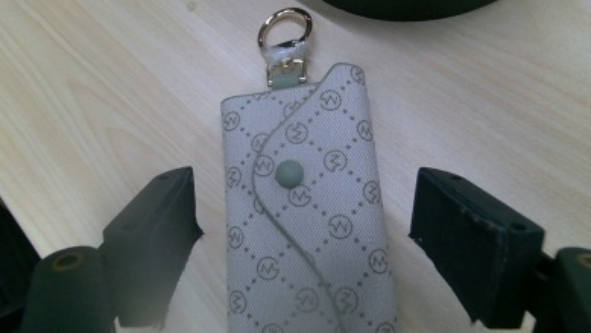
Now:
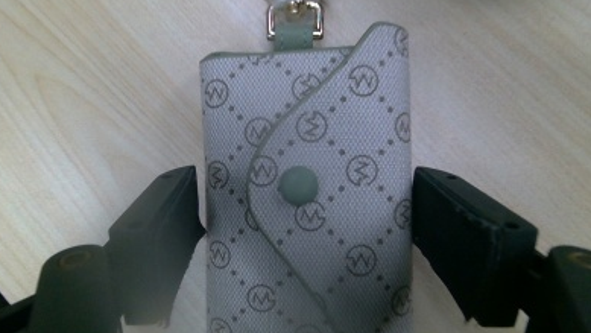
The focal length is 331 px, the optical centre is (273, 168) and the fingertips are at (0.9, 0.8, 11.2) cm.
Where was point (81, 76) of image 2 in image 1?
[138, 126]
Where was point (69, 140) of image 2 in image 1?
[127, 171]
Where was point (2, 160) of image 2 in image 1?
[78, 190]
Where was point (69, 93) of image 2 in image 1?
[129, 138]
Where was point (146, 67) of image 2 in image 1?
[184, 115]
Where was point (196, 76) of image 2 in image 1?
[219, 118]
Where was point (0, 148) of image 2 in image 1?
[78, 181]
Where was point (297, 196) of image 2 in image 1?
[289, 180]
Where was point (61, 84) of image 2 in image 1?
[124, 132]
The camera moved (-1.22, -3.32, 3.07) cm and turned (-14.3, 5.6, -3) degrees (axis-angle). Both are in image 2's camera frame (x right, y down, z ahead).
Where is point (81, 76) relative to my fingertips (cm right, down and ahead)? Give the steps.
Same point in image 1: (138, 126)
Lens distortion: small
Corrected for the turn = (138, 126) rotated by (14.3, -5.6, 3) degrees = (92, 24)
Disparity in y = 24 − 76 = -52 px
Pixels from centre = 24 − 168 = -144 px
Depth = (focal length × move down − pixels from centre × move ahead) / disparity = (331 × (-3.32) − (-144) × 3.07) / (-52) = (-1098.92 − (-442.08)) / (-52) = -656.84 / (-52) = 12.6 cm
Right of the camera = (x − centre x) × depth / focal length = (81 − 273) × 12.6 / 331 = -7.3 cm
Down from the camera = (y − centre y) × depth / focal length = (76 − 168) × 12.6 / 331 = -3.5 cm
Offset = (right, down, depth) − fingertips = (-7.3, -3.5, 12.6) − (0.9, 0.8, 11.2) = (-8.2, -4.3, 1.4) cm
Between the fingers? no
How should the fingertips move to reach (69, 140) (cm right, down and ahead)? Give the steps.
Same point in image 1: (127, 171)
Lens distortion: small
Corrected for the turn = (127, 171) rotated by (14.3, -5.6, 3) degrees = (83, 75)
Disparity in y = 75 − 140 = -65 px
Pixels from centre = 75 − 168 = -93 px
Depth = (focal length × move down − pixels from centre × move ahead) / disparity = (331 × (-3.32) − (-93) × 3.07) / (-65) = (-1098.92 − (-285.51)) / (-65) = -813.41 / (-65) = 12.5 cm
Right of the camera = (x − centre x) × depth / focal length = (69 − 273) × 12.5 / 331 = -7.7 cm
Down from the camera = (y − centre y) × depth / focal length = (140 − 168) × 12.5 / 331 = -1.1 cm
Offset = (right, down, depth) − fingertips = (-7.7, -1.1, 12.5) − (0.9, 0.8, 11.2) = (-8.6, -1.9, 1.3) cm
Between the fingers? no
